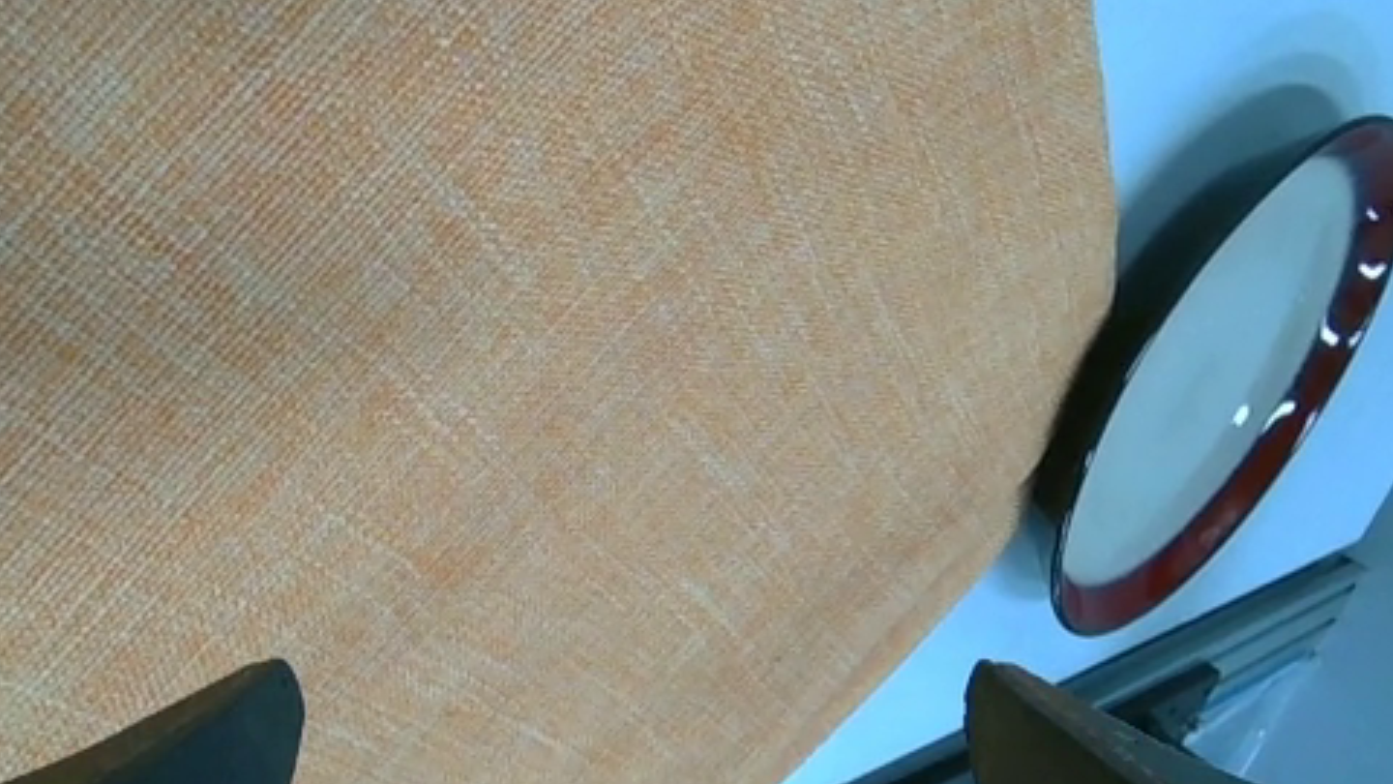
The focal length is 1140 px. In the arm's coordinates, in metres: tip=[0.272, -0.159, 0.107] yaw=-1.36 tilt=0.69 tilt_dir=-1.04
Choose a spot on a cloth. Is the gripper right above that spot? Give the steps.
Cloth: at (520, 288)
Spot straight below the gripper: (328, 406)
Error right in the image ≈ 0.041 m
Error up in the image ≈ 0.011 m
Image right, in the arm's axes = (cos(yaw), sin(yaw)) = (cos(-1.36), sin(-1.36)) = (0.209, -0.978)
Image up, in the arm's axes = (-sin(yaw), cos(yaw)) = (0.978, 0.209)
Move = error right × image right + error up × image up = 0.041 × (0.209, -0.978) + 0.011 × (0.978, 0.209) = (0.019, -0.038) m
Goal = tip + move = (0.272, -0.159) + (0.019, -0.038) = (0.291, -0.197) m
Length of the move = √(0.019² + (-0.038)²) = 0.042 m
Lined up (within 0.02 m)? 0.042 ≥ 0.02, so no
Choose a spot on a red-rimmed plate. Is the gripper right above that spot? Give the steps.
Red-rimmed plate: at (1243, 312)
Spot straight below the gripper: (328, 406)
Error right in the image ≈ 0.334 m
Error up in the image ≈ -0.082 m (as if seen from straight overhead; perspective puts the point's pixel above the landing spot)
Image right, in the arm's axes = (cos(yaw), sin(yaw)) = (cos(-1.36), sin(-1.36)) = (0.209, -0.978)
Image up, in the arm's axes = (-sin(yaw), cos(yaw)) = (0.978, 0.209)
Move = error right × image right + error up × image up = 0.334 × (0.209, -0.978) + (-0.082) × (0.978, 0.209) = (-0.010, -0.344) m
Goal = tip + move = (0.272, -0.159) + (-0.010, -0.344) = (0.262, -0.503) m
Length of the move = √((-0.010)² + (-0.344)²) = 0.344 m
Lined up (within 0.02 m)? 0.344 ≥ 0.02, so no
